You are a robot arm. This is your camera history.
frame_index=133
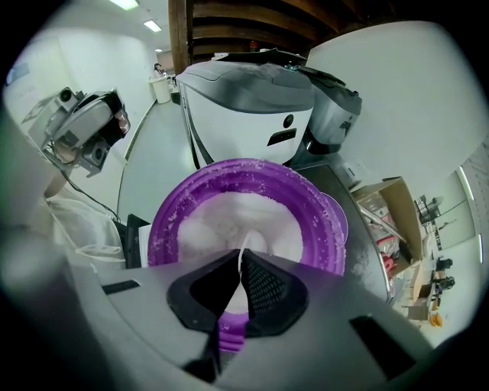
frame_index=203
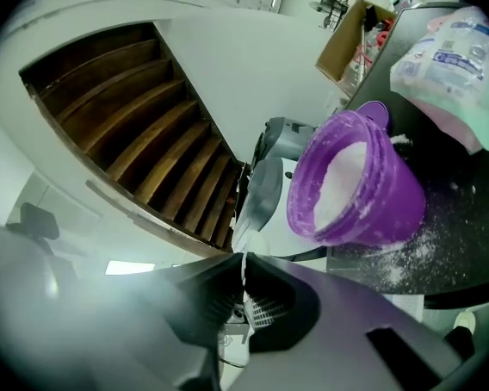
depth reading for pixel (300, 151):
94 cm
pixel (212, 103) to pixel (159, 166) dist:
93 cm
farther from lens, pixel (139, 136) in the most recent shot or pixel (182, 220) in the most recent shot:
pixel (182, 220) in the most recent shot
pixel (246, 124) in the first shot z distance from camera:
32 cm
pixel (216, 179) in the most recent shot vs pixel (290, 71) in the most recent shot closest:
pixel (290, 71) in the most recent shot
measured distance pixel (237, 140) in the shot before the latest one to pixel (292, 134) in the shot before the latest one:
25 cm
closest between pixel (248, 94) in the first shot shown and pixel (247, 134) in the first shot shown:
pixel (248, 94) in the first shot shown
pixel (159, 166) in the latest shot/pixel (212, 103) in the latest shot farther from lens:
pixel (212, 103) in the latest shot
